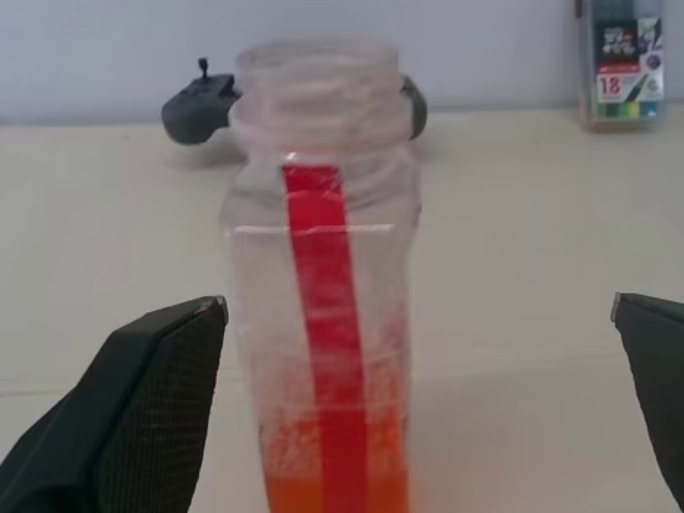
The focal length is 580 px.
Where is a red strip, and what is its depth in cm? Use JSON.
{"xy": [314, 186], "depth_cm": 11.8}
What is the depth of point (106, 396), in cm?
6.7
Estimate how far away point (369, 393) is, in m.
0.144
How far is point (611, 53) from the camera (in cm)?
52.9
